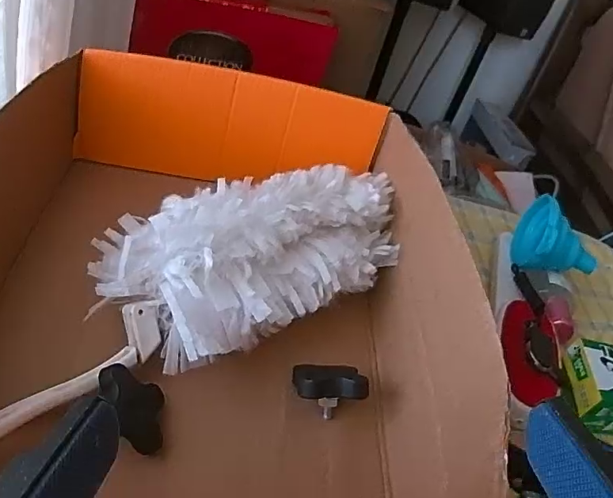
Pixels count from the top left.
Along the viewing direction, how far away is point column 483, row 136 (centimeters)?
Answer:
113.9 cm
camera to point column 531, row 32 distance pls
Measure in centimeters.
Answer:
92.9 cm
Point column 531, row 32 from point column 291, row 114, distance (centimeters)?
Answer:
87.0 cm
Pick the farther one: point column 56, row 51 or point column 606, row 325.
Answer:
point column 606, row 325
